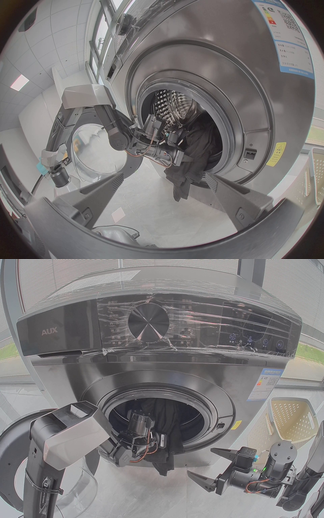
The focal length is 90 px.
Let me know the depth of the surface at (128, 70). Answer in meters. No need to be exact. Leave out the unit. 0.21
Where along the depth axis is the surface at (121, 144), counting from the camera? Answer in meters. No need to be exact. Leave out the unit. 0.22
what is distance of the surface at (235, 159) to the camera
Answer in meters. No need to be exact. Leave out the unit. 0.14
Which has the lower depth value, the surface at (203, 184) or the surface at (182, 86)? surface at (182, 86)
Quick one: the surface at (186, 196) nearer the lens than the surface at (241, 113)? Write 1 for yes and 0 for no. 0
